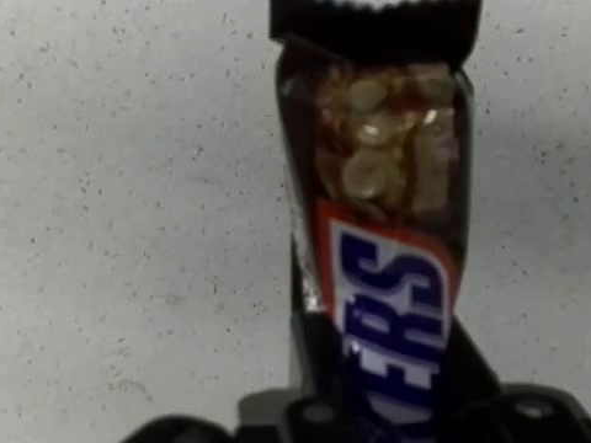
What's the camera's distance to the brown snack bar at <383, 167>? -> 142 millimetres from the camera.
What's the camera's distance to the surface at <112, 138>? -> 444 millimetres from the camera.
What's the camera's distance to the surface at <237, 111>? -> 444 millimetres from the camera.
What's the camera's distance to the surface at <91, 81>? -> 432 millimetres from the camera.
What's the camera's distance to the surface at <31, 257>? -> 465 millimetres from the camera.
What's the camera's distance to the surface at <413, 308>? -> 148 millimetres from the camera.
